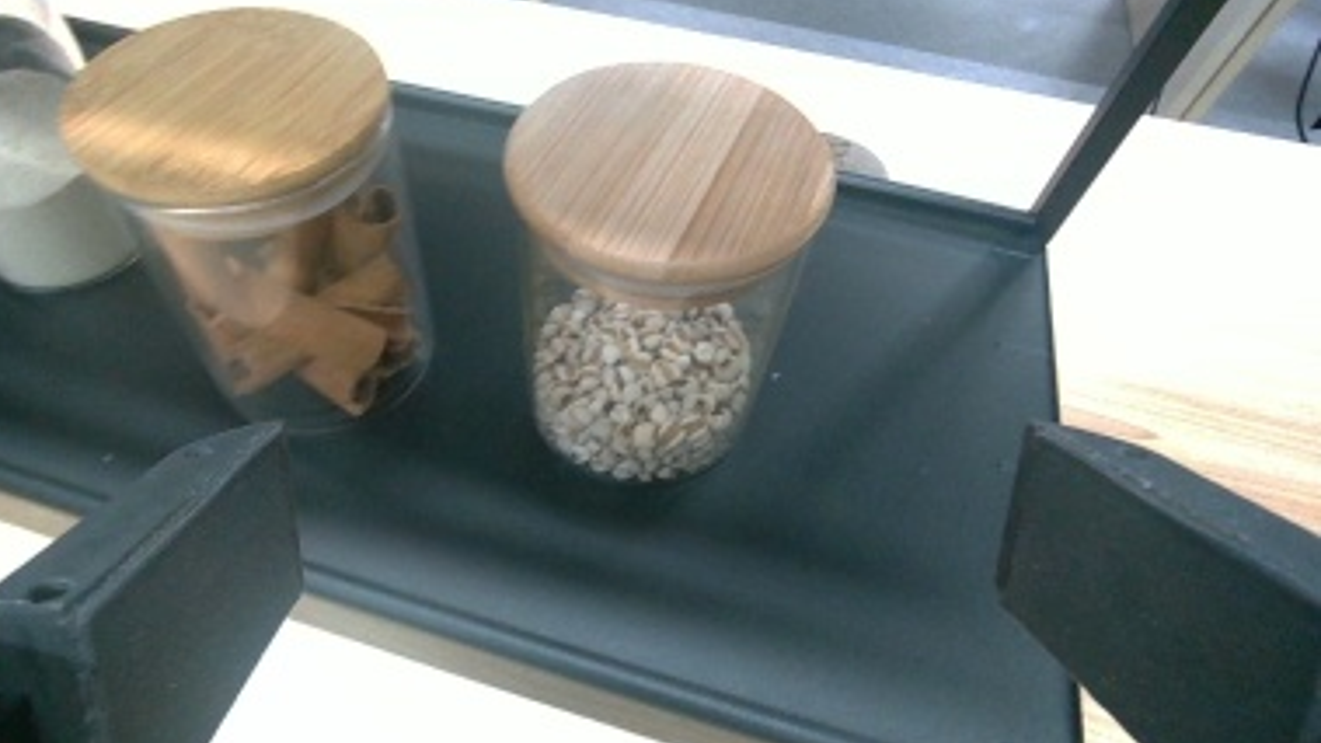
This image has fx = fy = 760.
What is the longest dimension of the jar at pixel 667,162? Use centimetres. 10.1
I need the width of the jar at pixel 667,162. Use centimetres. 5.6
